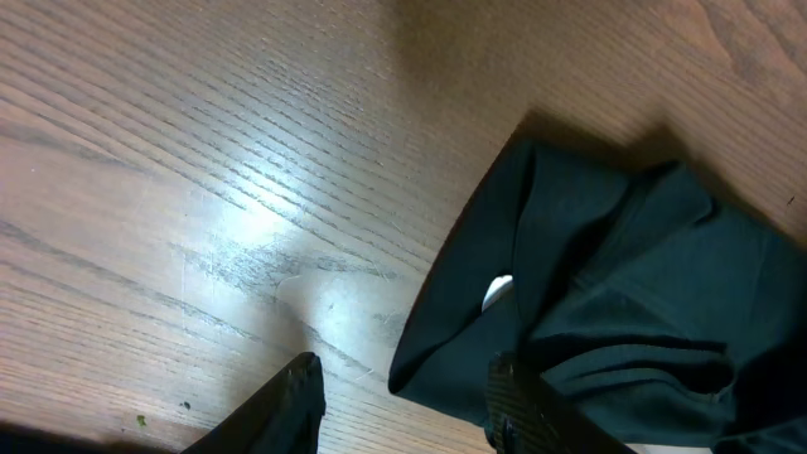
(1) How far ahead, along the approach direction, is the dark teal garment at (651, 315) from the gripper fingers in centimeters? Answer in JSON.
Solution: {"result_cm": 12.0}
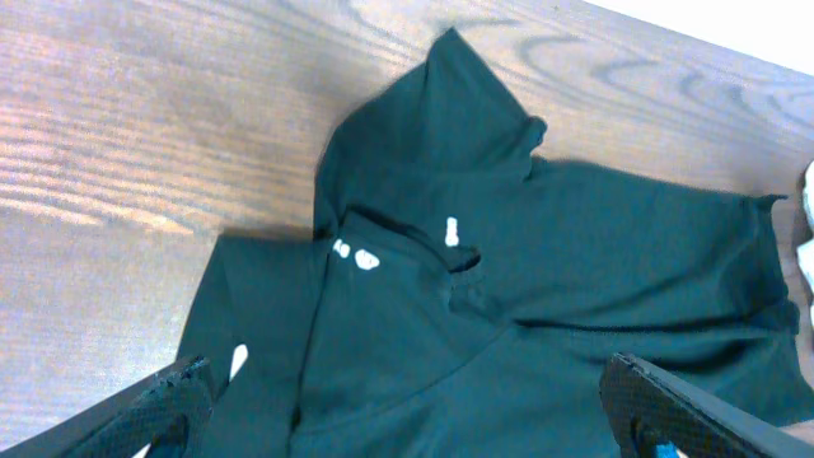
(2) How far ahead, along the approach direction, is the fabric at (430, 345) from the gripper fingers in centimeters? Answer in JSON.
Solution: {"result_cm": 19.4}
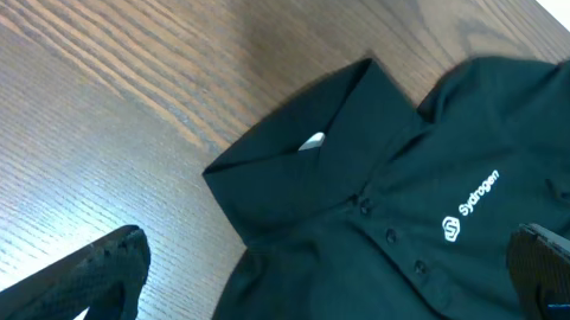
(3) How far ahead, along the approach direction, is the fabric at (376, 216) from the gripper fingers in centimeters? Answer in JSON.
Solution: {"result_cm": 20.8}
